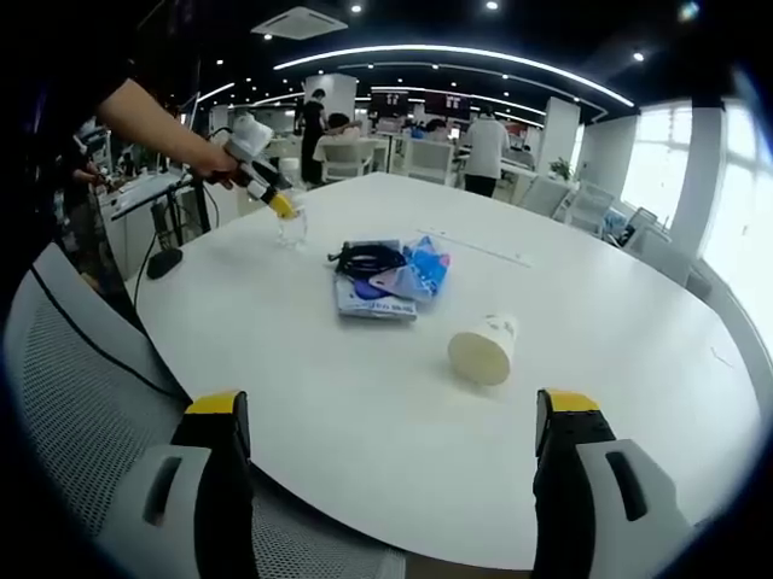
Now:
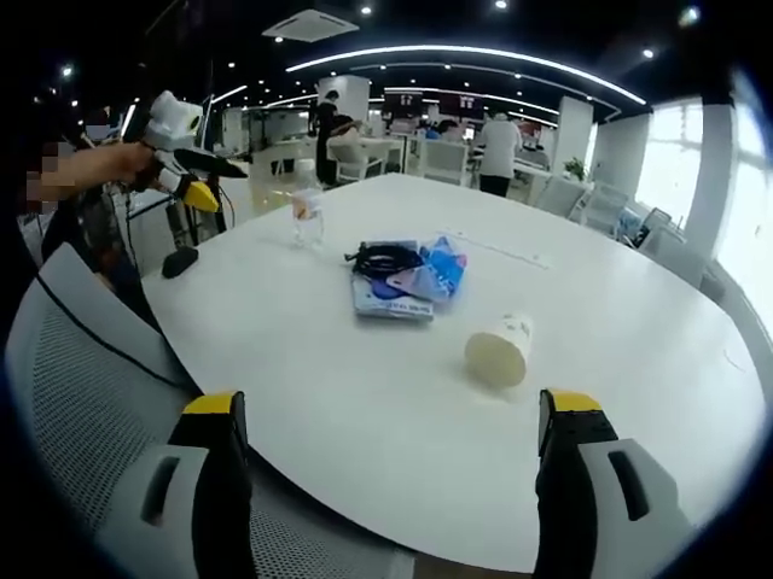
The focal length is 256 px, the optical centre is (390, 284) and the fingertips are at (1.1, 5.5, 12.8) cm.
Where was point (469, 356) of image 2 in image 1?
[452, 355]
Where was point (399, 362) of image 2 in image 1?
[382, 362]
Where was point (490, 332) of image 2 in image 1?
[474, 331]
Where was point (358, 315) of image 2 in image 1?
[340, 315]
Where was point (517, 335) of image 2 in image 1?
[500, 334]
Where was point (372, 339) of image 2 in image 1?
[356, 340]
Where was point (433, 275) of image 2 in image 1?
[415, 275]
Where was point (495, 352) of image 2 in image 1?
[479, 352]
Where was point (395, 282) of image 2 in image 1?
[378, 283]
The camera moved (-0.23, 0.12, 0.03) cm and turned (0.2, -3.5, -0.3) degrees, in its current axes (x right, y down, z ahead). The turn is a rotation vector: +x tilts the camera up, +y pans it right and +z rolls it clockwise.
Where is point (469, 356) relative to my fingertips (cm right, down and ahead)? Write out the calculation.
Match in image 1: (452, 355)
Lens distortion: small
Corrected for the turn = (452, 355) rotated by (-0.2, 3.5, 0.3) degrees = (469, 358)
Shift in y = 358 - 356 = 2 px, too small to triangulate
Estimated depth: about 27.6 cm
Right of the camera: about 9.0 cm
Down from the camera: about 8.2 cm
Offset = (right, down, depth) - fingertips = (9.0, 8.2, 27.6) - (1.1, 5.5, 12.8) = (7.9, 2.7, 14.8) cm
Would closing now pinch that exact spot? no
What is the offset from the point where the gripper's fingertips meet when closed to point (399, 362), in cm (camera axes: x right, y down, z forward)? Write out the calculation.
Match in image 1: (382, 362)
Lens distortion: small
Corrected for the turn = (382, 362) rotated by (-0.2, 3.5, 0.3) degrees = (397, 363)
Shift in x = 397 - 399 = -2 px, too small to triangulate
Estimated depth: about 28.8 cm
Right of the camera: about 1.0 cm
Down from the camera: about 9.0 cm
Offset = (right, down, depth) - fingertips = (1.0, 9.0, 28.8) - (1.1, 5.5, 12.8) = (-0.1, 3.5, 16.0) cm
Would closing now pinch that exact spot? no
